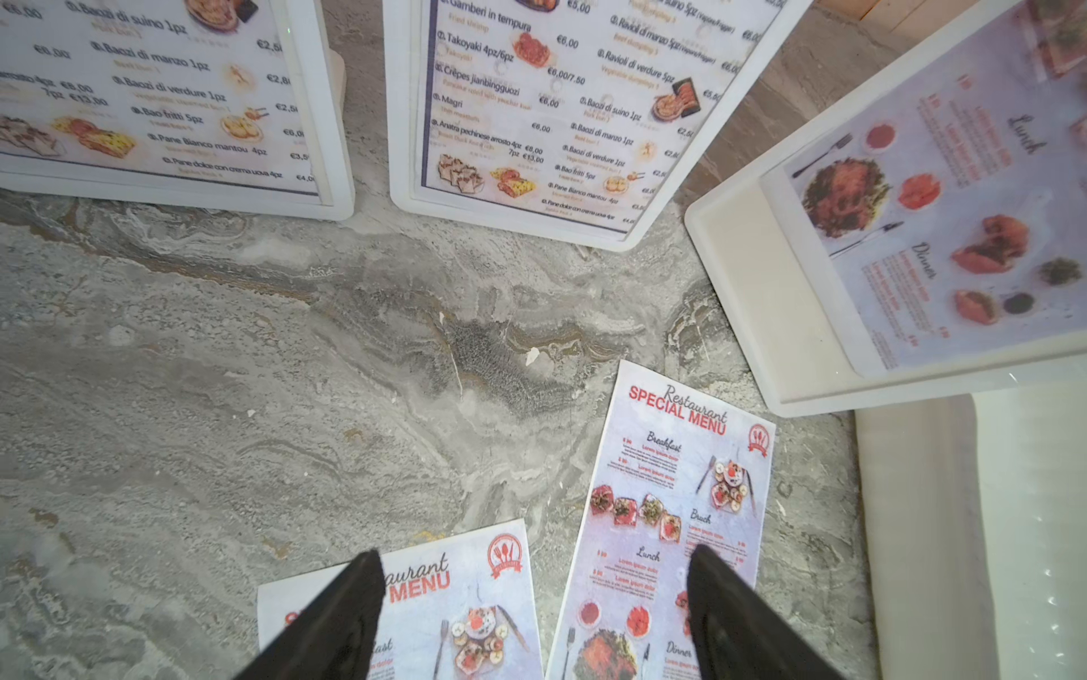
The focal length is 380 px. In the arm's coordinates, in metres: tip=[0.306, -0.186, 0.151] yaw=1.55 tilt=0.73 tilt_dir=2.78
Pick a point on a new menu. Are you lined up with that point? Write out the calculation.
New menu: pixel (941, 205)
Spot straight below the gripper: (468, 489)
Error right in the image ≈ 0.212 m
Error up in the image ≈ 0.131 m
Image right, in the arm's axes = (cos(yaw), sin(yaw)) = (cos(1.55), sin(1.55)) = (0.021, 1.000)
Image up, in the arm's axes = (-sin(yaw), cos(yaw)) = (-1.000, 0.021)
Move = error right × image right + error up × image up = 0.212 × (0.021, 1.000) + 0.131 × (-1.000, 0.021) = (-0.127, 0.215) m
Goal = tip + move = (0.306, -0.186) + (-0.127, 0.215) = (0.179, 0.029) m
Length of the move = √((-0.127)² + 0.215²) = 0.250 m
Lined up (within 0.02 m)? 0.250 ≥ 0.02, so no
